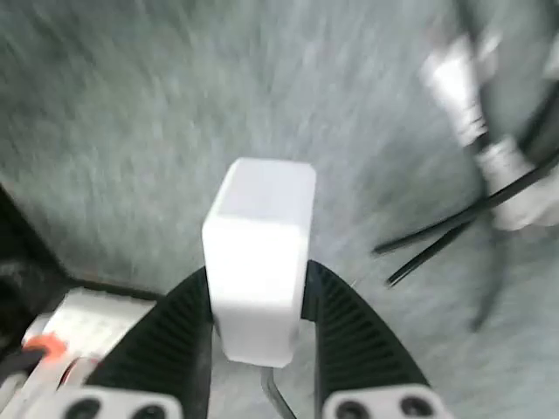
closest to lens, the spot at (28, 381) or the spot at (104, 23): the spot at (104, 23)
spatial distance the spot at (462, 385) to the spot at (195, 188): 8.6 inches
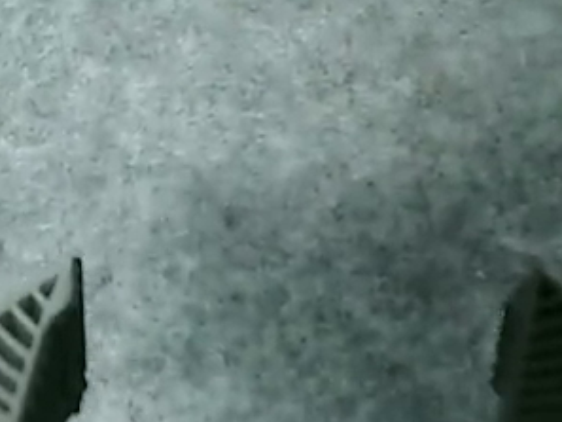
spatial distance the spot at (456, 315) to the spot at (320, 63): 1.9 inches
